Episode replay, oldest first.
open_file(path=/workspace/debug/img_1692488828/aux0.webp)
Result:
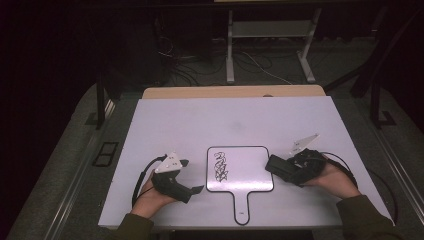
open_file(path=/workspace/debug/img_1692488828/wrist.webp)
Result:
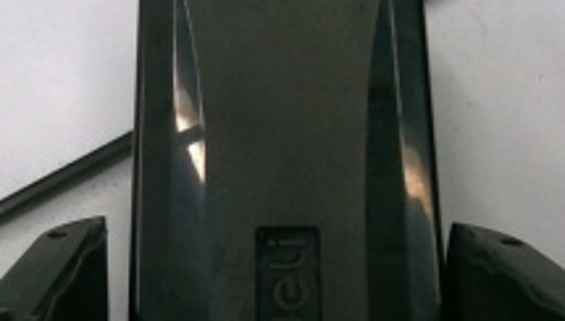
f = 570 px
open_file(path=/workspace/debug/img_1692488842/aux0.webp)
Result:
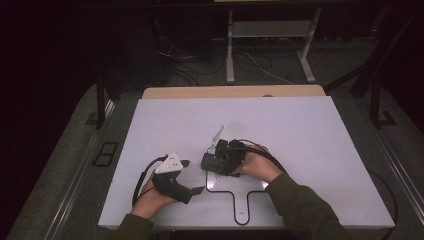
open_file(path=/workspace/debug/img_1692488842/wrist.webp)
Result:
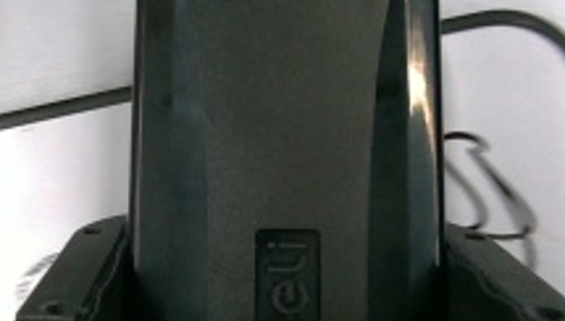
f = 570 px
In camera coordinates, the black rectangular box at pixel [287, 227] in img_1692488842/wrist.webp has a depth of 79 millimetres.
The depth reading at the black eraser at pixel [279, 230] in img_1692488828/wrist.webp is 89 millimetres.
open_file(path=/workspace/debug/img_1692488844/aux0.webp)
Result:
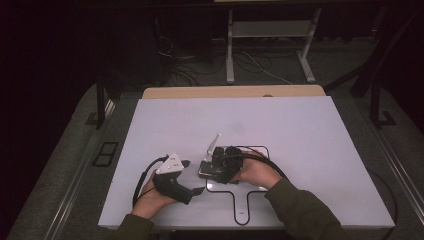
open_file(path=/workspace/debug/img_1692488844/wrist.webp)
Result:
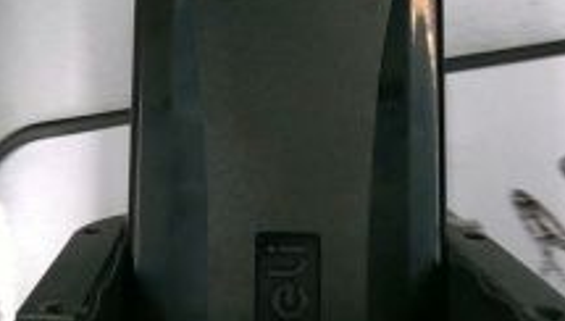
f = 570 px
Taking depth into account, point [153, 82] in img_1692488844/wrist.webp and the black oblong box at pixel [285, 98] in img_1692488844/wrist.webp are 18 millimetres apart.
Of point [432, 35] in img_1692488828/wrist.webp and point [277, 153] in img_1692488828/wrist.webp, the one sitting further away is point [432, 35] in img_1692488828/wrist.webp.
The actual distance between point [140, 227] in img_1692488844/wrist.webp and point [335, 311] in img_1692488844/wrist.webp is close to 29 millimetres.
